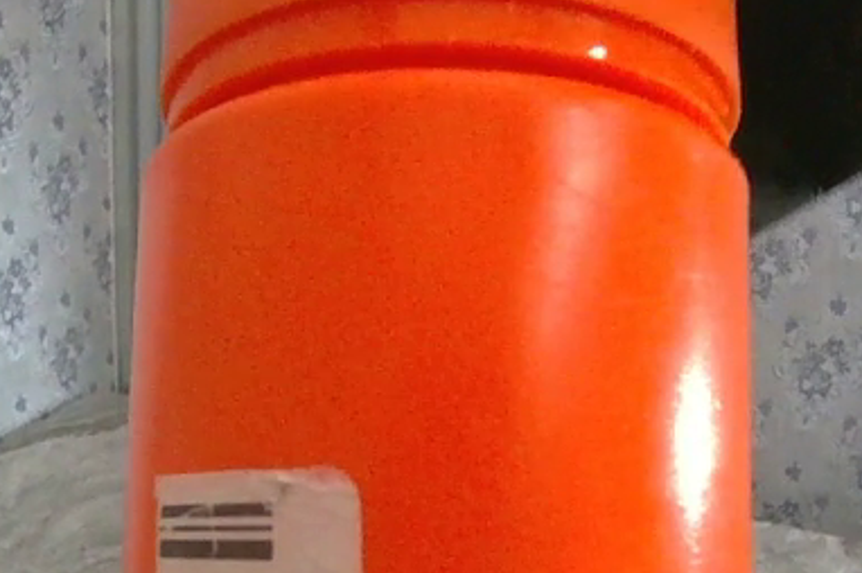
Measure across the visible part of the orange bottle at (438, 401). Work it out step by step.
Physical span ≈ 4.5 cm
Edge pixels: (134, 401), (745, 401)
Apparent span = 745 − 134 = 611 px
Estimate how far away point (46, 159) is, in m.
0.619
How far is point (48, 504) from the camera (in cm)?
54.2
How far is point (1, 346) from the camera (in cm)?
60.7
